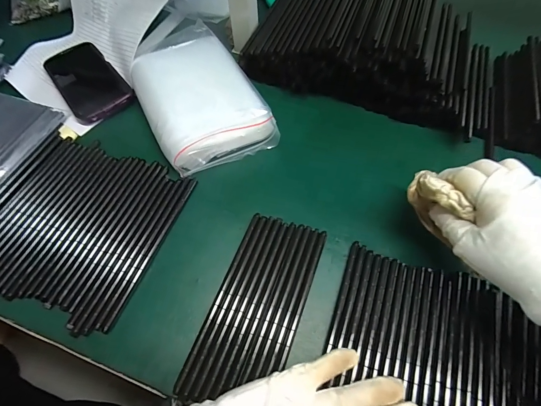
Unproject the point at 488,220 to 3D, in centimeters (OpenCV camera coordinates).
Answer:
(15.5, 1.2, 21.5)

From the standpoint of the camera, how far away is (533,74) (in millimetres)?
391

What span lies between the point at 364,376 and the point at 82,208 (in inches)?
12.91

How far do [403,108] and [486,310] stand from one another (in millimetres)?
243

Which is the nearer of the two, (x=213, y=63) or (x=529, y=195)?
(x=529, y=195)

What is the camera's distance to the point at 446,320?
0.267 m

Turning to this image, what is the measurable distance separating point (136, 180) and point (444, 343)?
35.0cm

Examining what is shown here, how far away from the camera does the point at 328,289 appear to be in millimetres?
289

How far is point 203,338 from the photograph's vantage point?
0.868 feet

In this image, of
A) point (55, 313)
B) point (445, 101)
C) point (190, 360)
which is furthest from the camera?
point (445, 101)

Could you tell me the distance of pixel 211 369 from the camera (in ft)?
0.825

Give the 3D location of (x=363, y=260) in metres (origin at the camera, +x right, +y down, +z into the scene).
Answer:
(0.091, 0.056, 0.297)

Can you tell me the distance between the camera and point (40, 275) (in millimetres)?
298

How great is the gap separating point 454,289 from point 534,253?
97mm

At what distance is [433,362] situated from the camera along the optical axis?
0.823ft

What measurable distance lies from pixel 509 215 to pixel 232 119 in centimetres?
27.2

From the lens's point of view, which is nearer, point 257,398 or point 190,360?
point 257,398

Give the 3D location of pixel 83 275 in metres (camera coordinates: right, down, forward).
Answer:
(-0.182, 0.070, 0.295)

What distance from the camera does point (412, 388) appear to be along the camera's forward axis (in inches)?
9.52

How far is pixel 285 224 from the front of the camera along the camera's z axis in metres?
0.320

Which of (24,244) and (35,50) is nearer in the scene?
(24,244)

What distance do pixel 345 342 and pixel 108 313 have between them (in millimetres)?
213

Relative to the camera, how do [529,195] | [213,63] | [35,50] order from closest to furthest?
[529,195] → [213,63] → [35,50]
